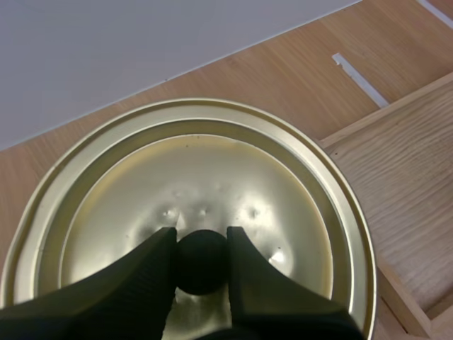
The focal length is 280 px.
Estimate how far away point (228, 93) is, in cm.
29.1
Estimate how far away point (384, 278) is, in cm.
20.0
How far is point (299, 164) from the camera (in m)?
0.152
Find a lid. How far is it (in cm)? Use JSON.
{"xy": [186, 164], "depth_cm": 15.3}
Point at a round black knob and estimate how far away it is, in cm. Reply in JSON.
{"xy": [202, 251], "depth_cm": 11.8}
